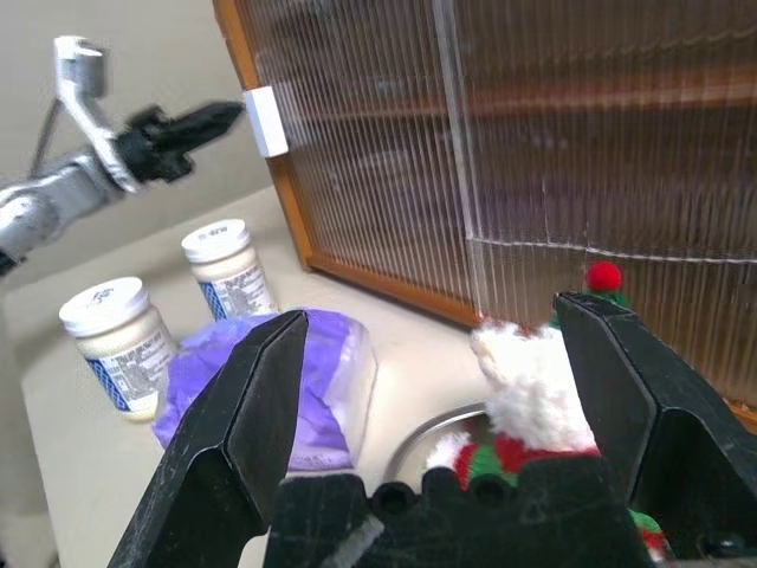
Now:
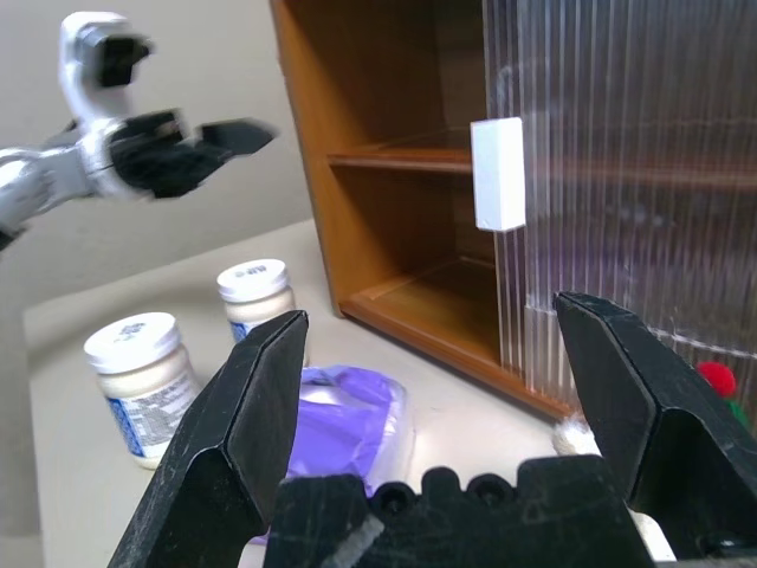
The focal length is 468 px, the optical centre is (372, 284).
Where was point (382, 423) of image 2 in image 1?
[338, 353]
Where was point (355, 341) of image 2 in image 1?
[321, 291]
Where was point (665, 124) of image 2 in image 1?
[564, 54]
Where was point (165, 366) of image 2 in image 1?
[138, 325]
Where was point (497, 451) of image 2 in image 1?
[452, 374]
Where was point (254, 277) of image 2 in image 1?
[217, 237]
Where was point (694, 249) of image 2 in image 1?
[598, 168]
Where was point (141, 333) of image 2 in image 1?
[111, 296]
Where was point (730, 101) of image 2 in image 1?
[614, 28]
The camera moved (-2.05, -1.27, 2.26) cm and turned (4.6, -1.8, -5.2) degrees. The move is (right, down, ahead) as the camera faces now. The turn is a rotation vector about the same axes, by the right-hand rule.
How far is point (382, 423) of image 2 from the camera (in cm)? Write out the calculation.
Match in image 1: (338, 353)
Lens distortion: small
Without the rotation = (338, 353) rotated by (-4.6, 1.8, 5.2) degrees = (344, 389)
Shift in x = 344 - 382 = -38 px
Pixels from centre = 344 - 372 = -28 px
Depth = (focal length * move right - pixels from centre * move ahead) / shift = (468 * (-2.05) - (-28) * 2.26) / (-38) = (-959.4 - (-63.28)) / (-38) = -896.12 / (-38) = 23.6 cm
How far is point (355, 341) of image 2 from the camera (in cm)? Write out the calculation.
Match in image 1: (321, 291)
Lens distortion: small
Without the rotation = (321, 291) rotated by (-4.6, 1.8, 5.2) degrees = (334, 325)
Shift in x = 334 - 355 = -21 px
Pixels from centre = 334 - 372 = -38 px
Depth = (focal length * move right - pixels from centre * move ahead) / shift = (468 * (-2.05) - (-38) * 2.26) / (-21) = (-959.4 - (-85.88)) / (-21) = -873.52 / (-21) = 41.6 cm
